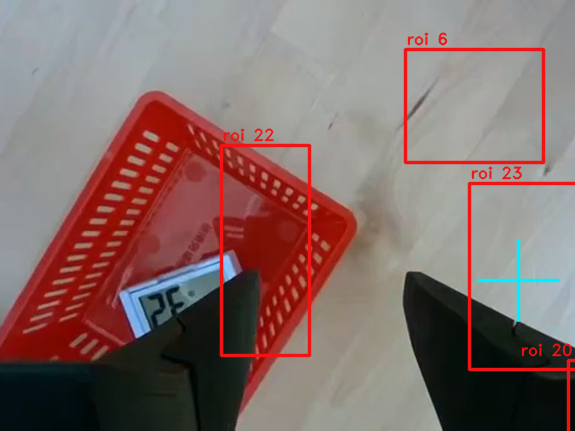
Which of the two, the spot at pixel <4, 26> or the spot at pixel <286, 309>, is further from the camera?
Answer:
The spot at pixel <4, 26>.
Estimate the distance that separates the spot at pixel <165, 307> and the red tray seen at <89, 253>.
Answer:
Roughly 0.049 m.
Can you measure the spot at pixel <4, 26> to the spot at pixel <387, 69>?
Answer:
Roughly 0.223 m.
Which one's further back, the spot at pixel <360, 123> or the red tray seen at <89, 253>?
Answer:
The spot at pixel <360, 123>.
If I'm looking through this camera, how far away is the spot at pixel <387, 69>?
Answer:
Roughly 0.228 m.
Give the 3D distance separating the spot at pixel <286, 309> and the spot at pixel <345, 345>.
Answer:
Roughly 0.066 m.
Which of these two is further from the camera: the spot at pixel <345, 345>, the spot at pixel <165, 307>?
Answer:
The spot at pixel <345, 345>.
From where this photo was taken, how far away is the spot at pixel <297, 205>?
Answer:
Roughly 0.207 m.
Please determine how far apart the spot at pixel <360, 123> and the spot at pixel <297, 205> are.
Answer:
Roughly 0.065 m.
